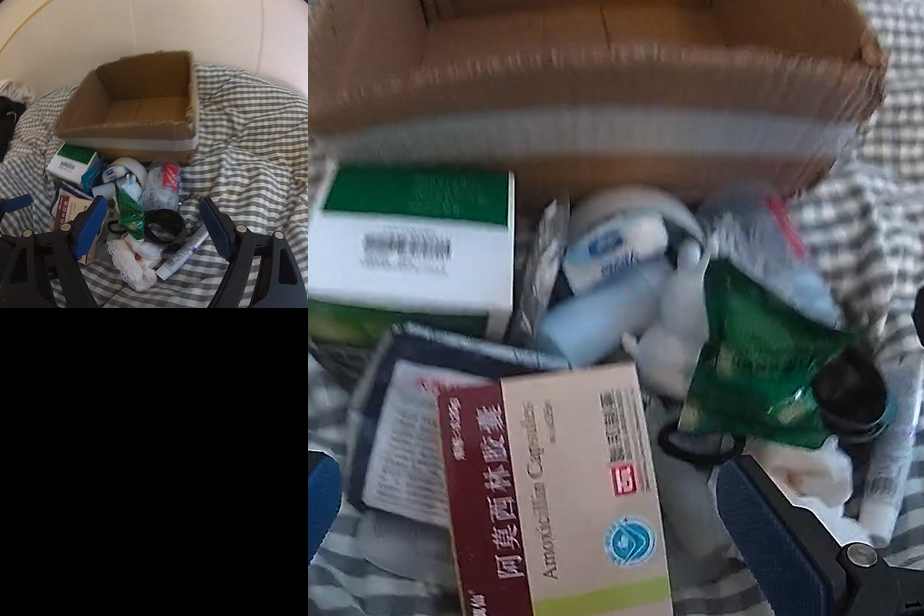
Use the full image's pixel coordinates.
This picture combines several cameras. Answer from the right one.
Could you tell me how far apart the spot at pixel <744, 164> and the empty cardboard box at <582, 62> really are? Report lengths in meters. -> Roughly 0.101m.
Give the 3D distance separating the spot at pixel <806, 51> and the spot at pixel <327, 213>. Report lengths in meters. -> Roughly 0.256m.
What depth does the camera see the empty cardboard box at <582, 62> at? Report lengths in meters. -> Roughly 0.140m.
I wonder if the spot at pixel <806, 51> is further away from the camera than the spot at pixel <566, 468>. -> Yes.
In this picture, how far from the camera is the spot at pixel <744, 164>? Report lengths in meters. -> Roughly 0.209m.
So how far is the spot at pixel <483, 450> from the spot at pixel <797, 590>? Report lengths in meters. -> Roughly 0.099m.
